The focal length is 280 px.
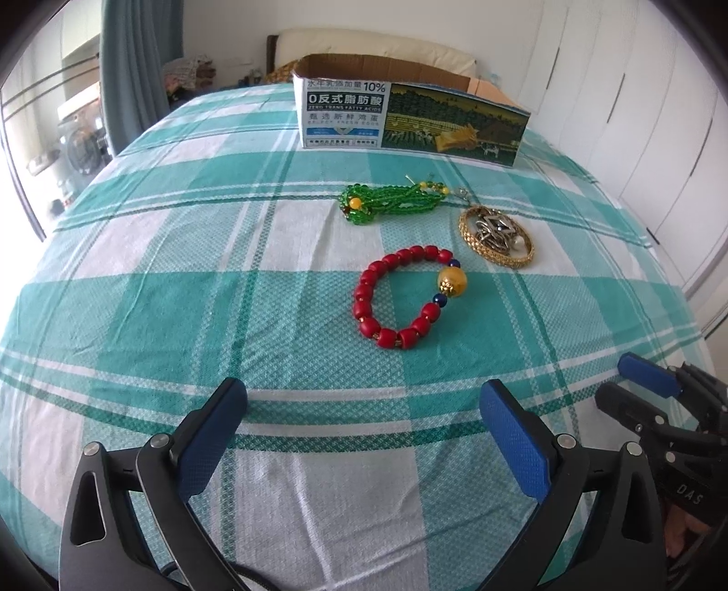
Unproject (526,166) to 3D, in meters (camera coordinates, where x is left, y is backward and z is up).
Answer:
(-0.242, -0.327, 0.198)

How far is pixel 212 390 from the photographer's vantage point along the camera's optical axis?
11.0 cm

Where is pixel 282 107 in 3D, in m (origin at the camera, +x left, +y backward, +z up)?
(0.130, -0.370, 0.319)

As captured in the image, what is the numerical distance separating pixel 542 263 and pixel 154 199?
0.342m

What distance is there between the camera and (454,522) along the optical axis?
85 mm

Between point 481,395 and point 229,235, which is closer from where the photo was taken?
point 481,395

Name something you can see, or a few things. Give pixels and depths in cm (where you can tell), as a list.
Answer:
- open printed cardboard box (409, 113): 24.5 cm
- green checked bed (181, 291): 14.0 cm
- red beaded bracelet (403, 296)
- gold mesh bangle (495, 240)

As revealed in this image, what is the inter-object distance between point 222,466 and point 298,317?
0.081m

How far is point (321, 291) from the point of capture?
0.150 meters

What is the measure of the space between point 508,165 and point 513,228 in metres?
0.190

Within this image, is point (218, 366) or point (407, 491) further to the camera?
point (218, 366)

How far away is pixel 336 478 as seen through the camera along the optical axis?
95 millimetres

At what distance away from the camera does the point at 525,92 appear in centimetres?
184.9

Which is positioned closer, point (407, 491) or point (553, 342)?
point (407, 491)

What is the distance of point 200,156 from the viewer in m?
0.248

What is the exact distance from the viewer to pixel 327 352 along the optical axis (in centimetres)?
12.9

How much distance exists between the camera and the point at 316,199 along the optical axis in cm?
20.4

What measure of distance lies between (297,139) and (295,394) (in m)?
0.284
